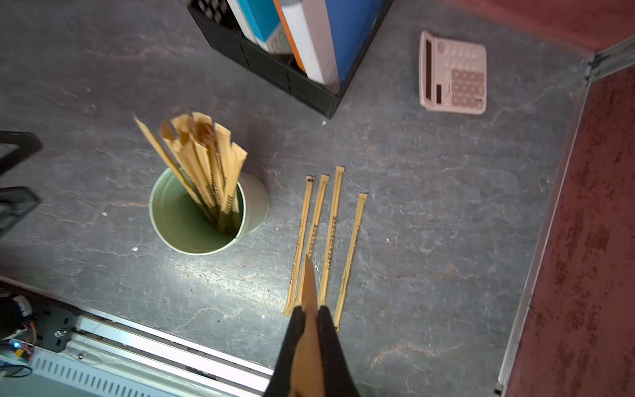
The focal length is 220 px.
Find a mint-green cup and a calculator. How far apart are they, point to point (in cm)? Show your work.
Mint-green cup: at (184, 228), depth ≈ 28.8 cm
Calculator: at (453, 61), depth ≈ 40.1 cm
Offset in the image plane ≈ 49.5 cm
Depth offset = 40.1 - 28.8 = 11.3 cm
Straight-line distance = √(offset in the image plane² + depth offset²) = √(49.5² + 11.3²) = 50.8 cm
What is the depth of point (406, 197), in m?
0.42
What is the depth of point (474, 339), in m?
0.42
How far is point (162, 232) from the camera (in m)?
0.25
